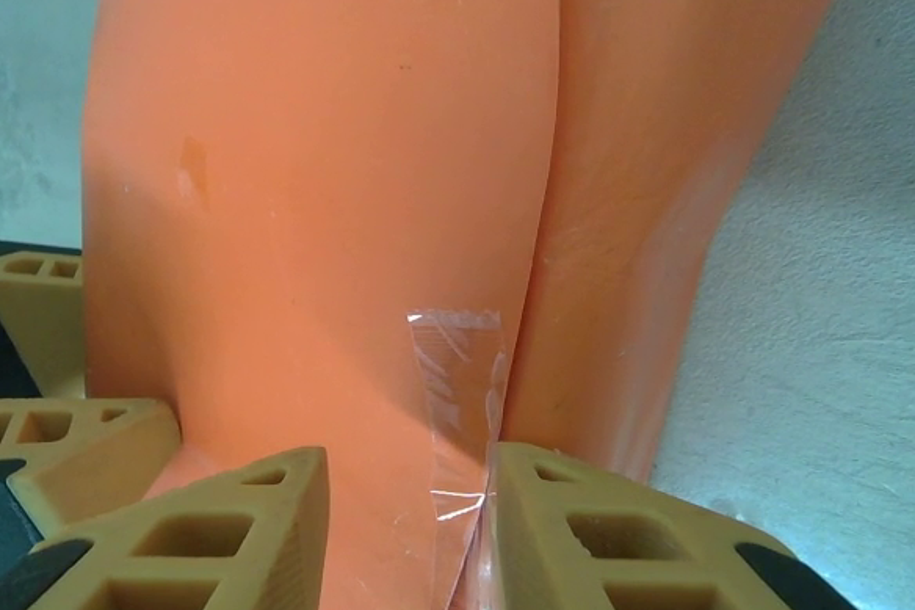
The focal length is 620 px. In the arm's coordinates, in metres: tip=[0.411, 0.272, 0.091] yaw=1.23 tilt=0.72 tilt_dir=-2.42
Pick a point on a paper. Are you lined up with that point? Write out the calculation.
Paper: at (320, 115)
Where the gripper would land, going straight down: (434, 460)
Error right in the image ≈ -0.023 m
Error up in the image ≈ 0.055 m
Image right, in the arm's axes = (cos(yaw), sin(yaw)) = (cos(1.23), sin(1.23)) = (0.334, 0.942)
Image up, in the arm's axes = (-sin(yaw), cos(yaw)) = (-0.942, 0.334)
Move = error right * image right + error up * image up = -0.023 * (0.334, 0.942) + 0.055 * (-0.942, 0.334) = (-0.059, -0.003) m
New position = tip + move = (0.411, 0.272) + (-0.059, -0.003) = (0.352, 0.269) m
Distance to move = sqrt((-0.059)^2 + (-0.003)^2) = 0.059 m
Lined up (within 0.02 m)? 0.059 >= 0.02, so no
